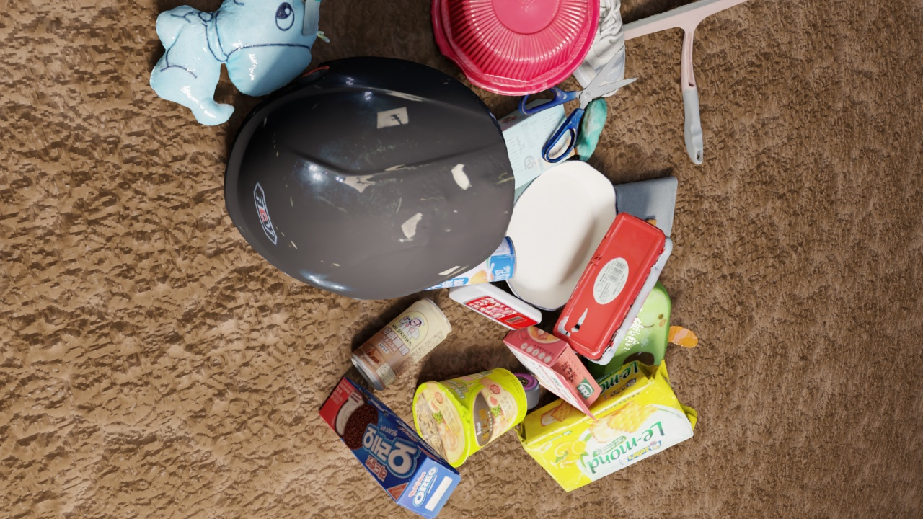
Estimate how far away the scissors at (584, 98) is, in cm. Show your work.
Edge pixels: (519, 110), (623, 58)
Physical size across the line of sight ~ 14.3 cm
Apparent size = sqrt((623 - 519)**2 + (110 - 58)**2) = 116 px
Focal length ~ 660 px
Depth = focal length * physical size / apparent size = 660 * 14.3 / 116 = 81.4 cm
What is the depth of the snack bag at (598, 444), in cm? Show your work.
Edge pixels: (523, 449), (668, 375)
Physical size across the line of sight ~ 24.0 cm
Apparent size = sqrt((668 - 523)**2 + (449 - 375)**2) = 163 px
Depth = focal length * physical size / apparent size = 660 * 24.0 / 163 = 97.2 cm
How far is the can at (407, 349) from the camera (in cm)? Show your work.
Edge pixels: (362, 375), (441, 311)
Physical size across the line of sight ~ 12.4 cm
Apparent size = sqrt((441 - 362)**2 + (375 - 311)**2) = 102 px
Depth = focal length * physical size / apparent size = 660 * 12.4 / 102 = 80.2 cm
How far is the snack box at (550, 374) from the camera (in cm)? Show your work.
Edge pixels: (512, 330), (593, 418)
Physical size across the line of sight ~ 16.4 cm
Apparent size = sqrt((593 - 512)**2 + (418 - 330)**2) = 120 px
Depth = focal length * physical size / apparent size = 660 * 16.4 / 120 = 90.2 cm
